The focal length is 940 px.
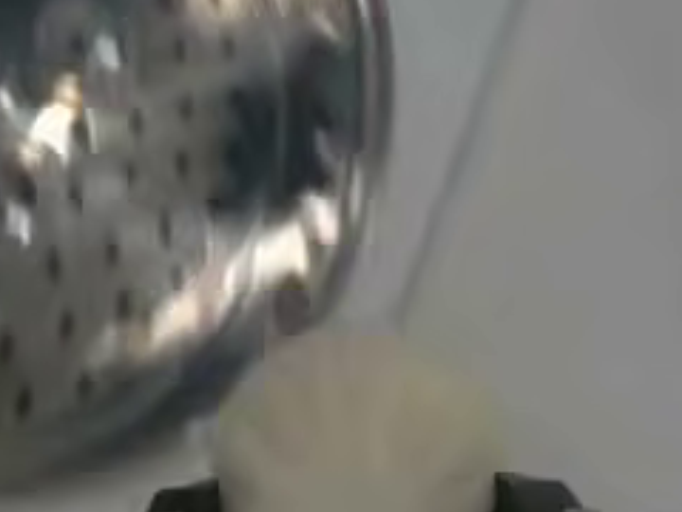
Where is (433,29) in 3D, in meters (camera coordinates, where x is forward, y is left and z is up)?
(0.678, -0.065, 0.161)

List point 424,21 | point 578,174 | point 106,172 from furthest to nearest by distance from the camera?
point 424,21, point 578,174, point 106,172

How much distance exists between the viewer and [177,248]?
1.223ft

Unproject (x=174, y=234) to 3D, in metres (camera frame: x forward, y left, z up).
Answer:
(0.373, 0.067, 0.008)

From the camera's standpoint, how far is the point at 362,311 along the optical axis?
2.018 ft

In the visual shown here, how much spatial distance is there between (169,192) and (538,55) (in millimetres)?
390

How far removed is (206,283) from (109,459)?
0.078m

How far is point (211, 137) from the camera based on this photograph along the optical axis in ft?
1.245

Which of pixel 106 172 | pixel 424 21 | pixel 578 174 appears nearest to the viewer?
pixel 106 172

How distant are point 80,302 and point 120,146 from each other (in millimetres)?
64

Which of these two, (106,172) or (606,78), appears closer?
(106,172)

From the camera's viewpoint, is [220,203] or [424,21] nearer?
[220,203]

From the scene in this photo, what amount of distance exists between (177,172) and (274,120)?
44 millimetres

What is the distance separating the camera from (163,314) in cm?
36.7

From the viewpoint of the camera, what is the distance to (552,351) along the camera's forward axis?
524mm

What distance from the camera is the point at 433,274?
64.0 cm

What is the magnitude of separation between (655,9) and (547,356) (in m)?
0.247

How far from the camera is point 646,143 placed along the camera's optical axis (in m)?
0.555

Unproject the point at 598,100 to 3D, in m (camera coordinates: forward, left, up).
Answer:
(0.606, -0.164, 0.098)

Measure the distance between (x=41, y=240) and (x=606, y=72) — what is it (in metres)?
0.406

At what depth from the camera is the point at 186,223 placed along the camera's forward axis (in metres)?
0.374

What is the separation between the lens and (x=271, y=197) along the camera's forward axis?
1.227 feet

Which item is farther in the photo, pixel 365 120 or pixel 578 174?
pixel 578 174
